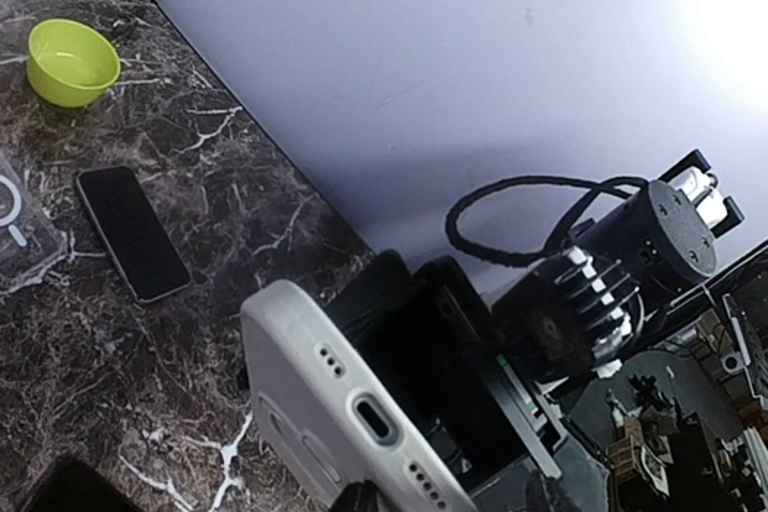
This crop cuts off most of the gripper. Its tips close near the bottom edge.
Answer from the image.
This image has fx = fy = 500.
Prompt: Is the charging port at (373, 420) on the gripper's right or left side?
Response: left

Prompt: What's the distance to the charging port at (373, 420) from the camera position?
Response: about 9.2 cm

